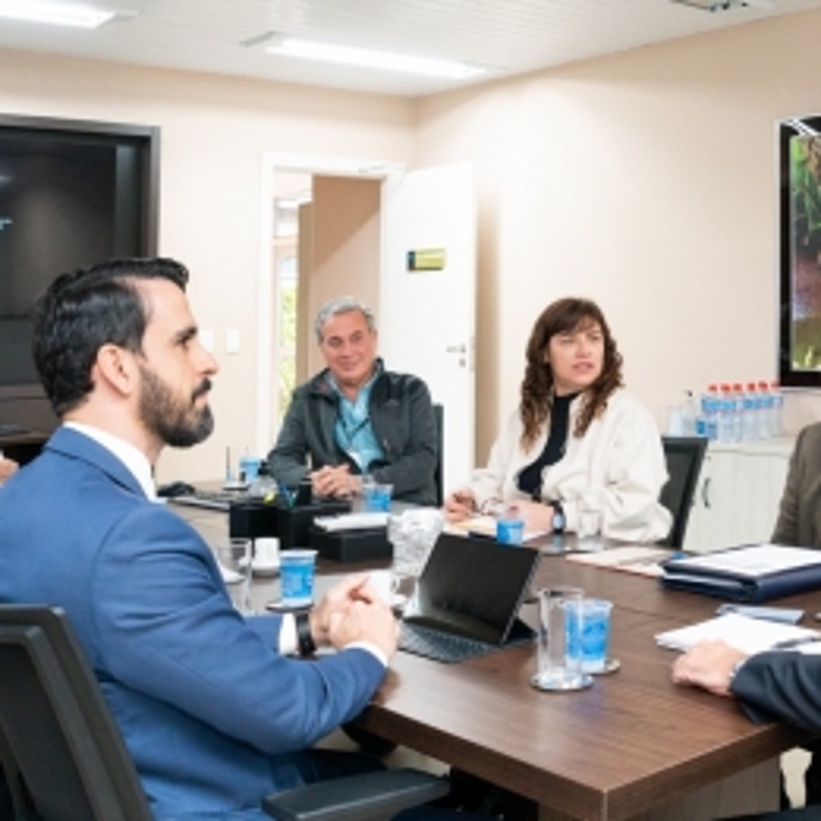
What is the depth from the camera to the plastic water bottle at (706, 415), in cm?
526.2
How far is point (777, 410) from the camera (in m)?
5.445
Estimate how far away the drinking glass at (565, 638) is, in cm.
175.2
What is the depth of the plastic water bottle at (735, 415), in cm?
527.7
